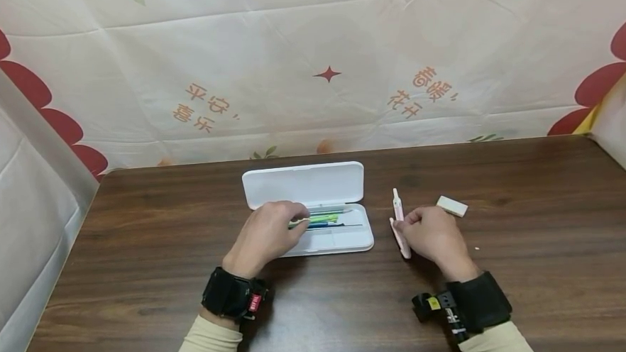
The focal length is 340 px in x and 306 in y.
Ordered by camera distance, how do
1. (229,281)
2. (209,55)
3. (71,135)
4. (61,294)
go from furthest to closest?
1. (71,135)
2. (61,294)
3. (209,55)
4. (229,281)

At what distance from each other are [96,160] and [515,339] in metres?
0.762

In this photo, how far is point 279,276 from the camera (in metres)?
0.543

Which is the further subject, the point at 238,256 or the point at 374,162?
the point at 374,162

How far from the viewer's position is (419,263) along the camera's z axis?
54.6cm

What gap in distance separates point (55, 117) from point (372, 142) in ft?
1.992

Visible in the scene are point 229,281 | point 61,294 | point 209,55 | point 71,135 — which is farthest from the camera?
point 71,135

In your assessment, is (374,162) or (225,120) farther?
(374,162)

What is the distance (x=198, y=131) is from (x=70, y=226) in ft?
1.088

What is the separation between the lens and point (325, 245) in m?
0.567

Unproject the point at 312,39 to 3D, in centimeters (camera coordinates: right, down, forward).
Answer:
(-0.1, -21.9, 47.6)

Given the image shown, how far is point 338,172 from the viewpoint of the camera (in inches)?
22.51

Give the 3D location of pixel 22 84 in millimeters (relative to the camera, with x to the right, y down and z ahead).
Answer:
(-473, -165, 487)

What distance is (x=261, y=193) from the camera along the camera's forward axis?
22.93 inches

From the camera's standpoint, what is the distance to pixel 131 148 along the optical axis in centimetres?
64.5

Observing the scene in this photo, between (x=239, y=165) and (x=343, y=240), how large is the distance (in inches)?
11.36

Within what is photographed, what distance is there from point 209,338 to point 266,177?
26.6 centimetres

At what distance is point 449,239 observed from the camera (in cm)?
46.6

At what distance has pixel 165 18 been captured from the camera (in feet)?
1.352

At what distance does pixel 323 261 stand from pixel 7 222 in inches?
18.95

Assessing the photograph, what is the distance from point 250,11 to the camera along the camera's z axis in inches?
16.75

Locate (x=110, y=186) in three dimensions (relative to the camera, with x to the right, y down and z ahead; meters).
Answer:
(-0.422, 0.026, 0.667)

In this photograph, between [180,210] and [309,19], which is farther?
[180,210]
